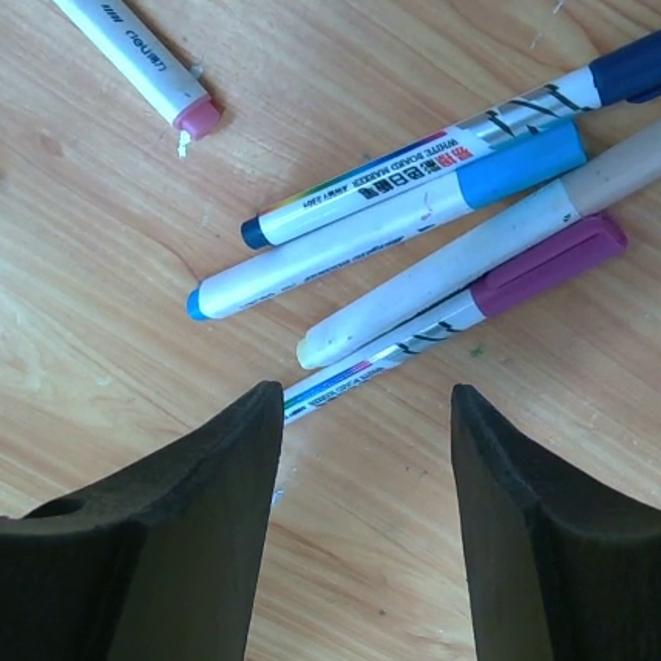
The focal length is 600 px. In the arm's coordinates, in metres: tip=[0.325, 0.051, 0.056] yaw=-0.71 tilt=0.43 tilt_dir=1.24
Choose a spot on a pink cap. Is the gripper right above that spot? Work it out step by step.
Pink cap: pixel (201, 116)
Spot straight below the gripper: (386, 339)
Gap right in the picture ~ -0.049 m
Gap up in the picture ~ 0.060 m
Picture right, in the arm's axes = (cos(yaw), sin(yaw)) = (cos(-0.71), sin(-0.71)) = (0.758, -0.652)
Picture up, in the arm's axes = (-sin(yaw), cos(yaw)) = (0.652, 0.758)
Move = gap right * picture right + gap up * picture up = -0.049 * (0.758, -0.652) + 0.060 * (0.652, 0.758) = (0.002, 0.077) m
Target = tip + move = (0.325, 0.051) + (0.002, 0.077) = (0.327, 0.128) m
Length of the move = sqrt(0.002**2 + 0.077**2) = 0.077 m
Lined up (within 0.02 m)? 0.077 >= 0.02, so no
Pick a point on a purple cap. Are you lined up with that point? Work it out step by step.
Purple cap: pixel (583, 246)
Spot straight below the gripper: (386, 339)
Gap right in the picture ~ 0.051 m
Gap up in the picture ~ 0.032 m
Picture right, in the arm's axes = (cos(yaw), sin(yaw)) = (cos(-0.71), sin(-0.71)) = (0.758, -0.652)
Picture up, in the arm's axes = (-sin(yaw), cos(yaw)) = (0.652, 0.758)
Move = gap right * picture right + gap up * picture up = 0.051 * (0.758, -0.652) + 0.032 * (0.652, 0.758) = (0.060, -0.009) m
Target = tip + move = (0.325, 0.051) + (0.060, -0.009) = (0.385, 0.042) m
Length of the move = sqrt(0.060**2 + (-0.009)**2) = 0.061 m
Lined up (within 0.02 m)? 0.061 >= 0.02, so no
